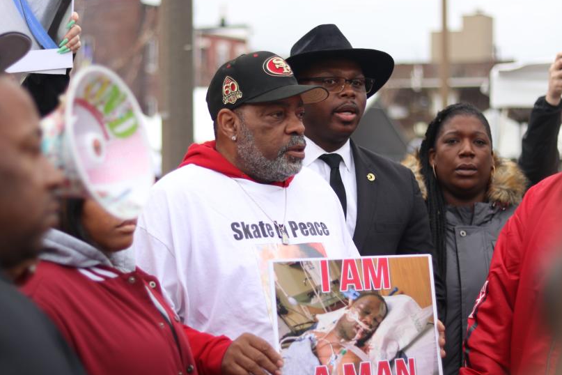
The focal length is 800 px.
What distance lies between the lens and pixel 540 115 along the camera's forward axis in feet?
13.8

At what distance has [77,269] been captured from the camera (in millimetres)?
2170

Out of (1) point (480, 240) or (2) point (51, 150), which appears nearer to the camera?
(2) point (51, 150)

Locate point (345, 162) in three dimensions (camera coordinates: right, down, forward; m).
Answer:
(0.32, -0.12, 3.90)

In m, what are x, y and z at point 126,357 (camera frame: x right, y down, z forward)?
(-0.40, 0.44, 2.06)

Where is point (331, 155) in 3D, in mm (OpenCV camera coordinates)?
(244, -154, 3881)

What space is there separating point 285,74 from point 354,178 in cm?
82

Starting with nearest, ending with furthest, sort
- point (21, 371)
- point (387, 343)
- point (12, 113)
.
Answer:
1. point (21, 371)
2. point (12, 113)
3. point (387, 343)

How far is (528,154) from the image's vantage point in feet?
14.5

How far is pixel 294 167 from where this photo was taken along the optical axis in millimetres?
3178

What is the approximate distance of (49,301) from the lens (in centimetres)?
200

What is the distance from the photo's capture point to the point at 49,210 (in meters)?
1.32

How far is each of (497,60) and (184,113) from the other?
45.0 meters

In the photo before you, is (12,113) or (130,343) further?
(130,343)

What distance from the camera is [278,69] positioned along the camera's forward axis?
3221 millimetres

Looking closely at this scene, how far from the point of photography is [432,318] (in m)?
2.93

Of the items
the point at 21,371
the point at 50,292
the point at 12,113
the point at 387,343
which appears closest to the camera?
the point at 21,371

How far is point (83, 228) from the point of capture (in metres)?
2.19

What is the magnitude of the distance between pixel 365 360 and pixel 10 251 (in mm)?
1699

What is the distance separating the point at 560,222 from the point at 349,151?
1.64 m

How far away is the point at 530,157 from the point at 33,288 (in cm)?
312

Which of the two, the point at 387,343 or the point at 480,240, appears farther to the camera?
the point at 480,240

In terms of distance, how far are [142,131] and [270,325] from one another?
1.28 meters
